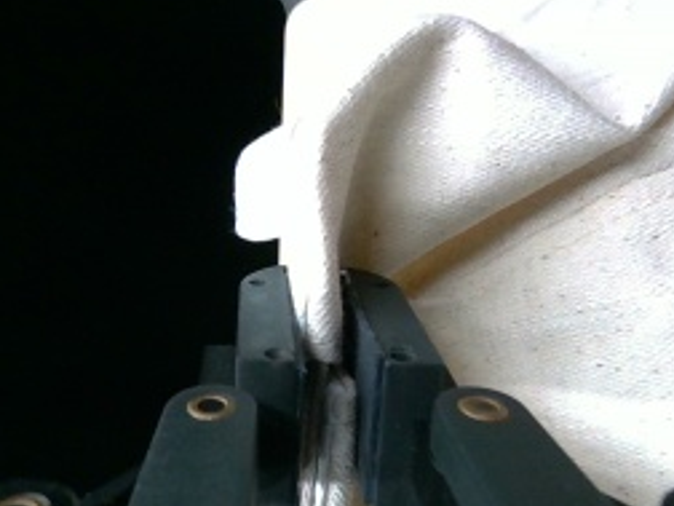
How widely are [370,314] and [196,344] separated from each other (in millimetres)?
1345

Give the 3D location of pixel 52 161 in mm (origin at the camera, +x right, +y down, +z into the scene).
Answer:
(-593, -191, 1155)

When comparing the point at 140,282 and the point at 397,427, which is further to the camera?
the point at 140,282

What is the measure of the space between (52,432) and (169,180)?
61.3 cm

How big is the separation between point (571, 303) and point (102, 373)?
1240 mm

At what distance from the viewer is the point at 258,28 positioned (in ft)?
4.962

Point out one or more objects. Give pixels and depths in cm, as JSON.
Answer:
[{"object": "bag", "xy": [565, 199], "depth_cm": 15.6}]

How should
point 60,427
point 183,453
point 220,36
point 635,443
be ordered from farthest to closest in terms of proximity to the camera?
point 220,36 → point 60,427 → point 635,443 → point 183,453

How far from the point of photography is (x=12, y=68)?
3.628ft

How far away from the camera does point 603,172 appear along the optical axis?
15.2 cm

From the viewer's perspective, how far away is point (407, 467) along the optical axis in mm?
81

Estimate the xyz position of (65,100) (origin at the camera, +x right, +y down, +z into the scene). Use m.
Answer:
(-0.572, -0.323, 1.175)

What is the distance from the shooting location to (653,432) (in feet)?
0.453

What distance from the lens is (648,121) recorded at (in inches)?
5.69

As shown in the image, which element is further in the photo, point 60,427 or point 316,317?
point 60,427

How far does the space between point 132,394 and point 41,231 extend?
0.416 m

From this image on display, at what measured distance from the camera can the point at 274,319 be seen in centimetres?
9.1

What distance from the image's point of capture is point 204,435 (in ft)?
0.218
